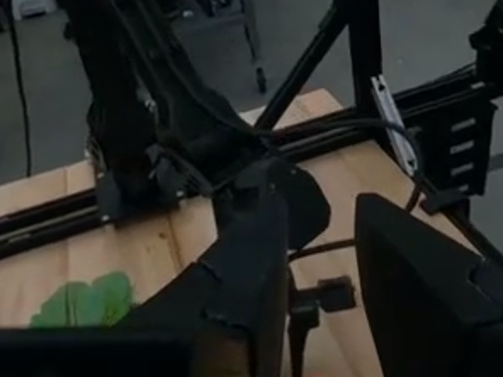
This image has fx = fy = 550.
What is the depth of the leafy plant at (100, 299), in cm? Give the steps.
Physical size ≈ 7.5 cm
Edge pixels: (45, 303), (131, 297)
Size in the image = √((131 - 45)² + (303 - 297)²) = 86 px
Distance from the camera = focal length × physical size / size in the image = 550 × 7.5 / 86 = 48.0 cm
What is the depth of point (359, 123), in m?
0.859
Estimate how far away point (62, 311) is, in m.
0.455
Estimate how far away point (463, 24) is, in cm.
341.9
